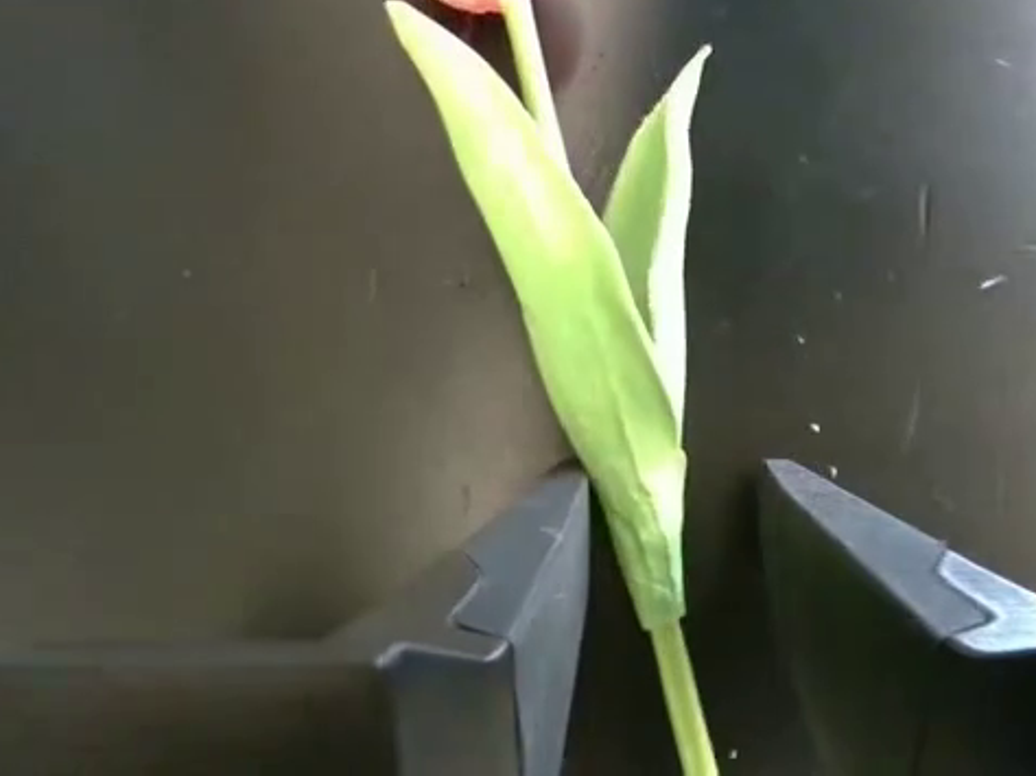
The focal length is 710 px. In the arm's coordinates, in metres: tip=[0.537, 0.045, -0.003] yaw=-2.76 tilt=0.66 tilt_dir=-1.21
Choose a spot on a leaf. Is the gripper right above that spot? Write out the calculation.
Leaf: pixel (626, 481)
Going straight down, the gripper lands at: (691, 495)
Error right in the image ≈ -0.010 m
Error up in the image ≈ 0.001 m
Image right, in the arm's axes = (cos(yaw), sin(yaw)) = (cos(-2.76), sin(-2.76)) = (-0.928, -0.372)
Image up, in the arm's axes = (-sin(yaw), cos(yaw)) = (0.372, -0.928)
Move = error right × image right + error up × image up = -0.010 × (-0.928, -0.372) + 0.001 × (0.372, -0.928) = (0.010, 0.003) m
New position = tip + move = (0.537, 0.045) + (0.010, 0.003) = (0.547, 0.048) m
Length of the move = √(0.010² + 0.003²) = 0.010 m
Lined up (within 0.02 m)? 0.010 < 0.02, so yes
